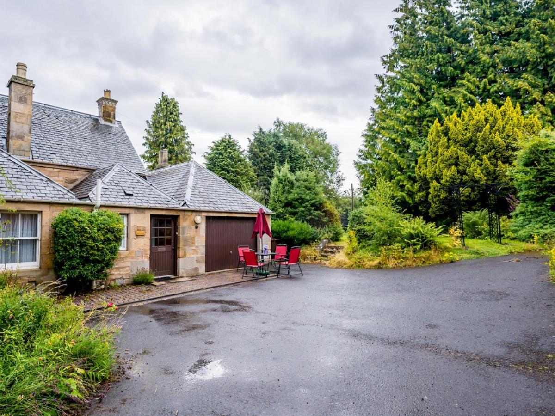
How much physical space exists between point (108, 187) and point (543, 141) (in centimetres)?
1553

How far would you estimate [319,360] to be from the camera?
4281 millimetres

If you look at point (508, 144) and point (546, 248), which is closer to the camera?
point (546, 248)

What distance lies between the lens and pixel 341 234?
62.5ft

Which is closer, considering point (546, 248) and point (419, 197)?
point (546, 248)

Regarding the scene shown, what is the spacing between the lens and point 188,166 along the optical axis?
587 inches

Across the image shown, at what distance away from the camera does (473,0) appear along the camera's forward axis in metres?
20.2

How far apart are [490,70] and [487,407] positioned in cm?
2135

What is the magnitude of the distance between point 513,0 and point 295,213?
1928 cm

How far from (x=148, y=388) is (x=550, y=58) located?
2423cm

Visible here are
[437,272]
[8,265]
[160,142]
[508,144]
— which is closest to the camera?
[8,265]

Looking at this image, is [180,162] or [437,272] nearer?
[437,272]

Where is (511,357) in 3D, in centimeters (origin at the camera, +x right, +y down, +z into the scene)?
(318, 204, 418)

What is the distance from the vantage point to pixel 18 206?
814cm

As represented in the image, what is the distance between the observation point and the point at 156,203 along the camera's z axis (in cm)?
1108

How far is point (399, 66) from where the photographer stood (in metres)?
22.7

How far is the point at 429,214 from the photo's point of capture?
1794 cm

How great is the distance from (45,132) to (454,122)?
67.0 ft

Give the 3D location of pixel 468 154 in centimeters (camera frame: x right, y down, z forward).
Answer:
(1026, -289, 1647)

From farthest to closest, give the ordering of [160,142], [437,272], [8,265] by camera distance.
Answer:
[160,142] → [437,272] → [8,265]

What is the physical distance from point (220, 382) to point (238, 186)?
2394 cm

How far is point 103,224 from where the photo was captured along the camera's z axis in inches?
342

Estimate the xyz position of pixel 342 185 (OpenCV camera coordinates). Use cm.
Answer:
(913, -322, 4316)
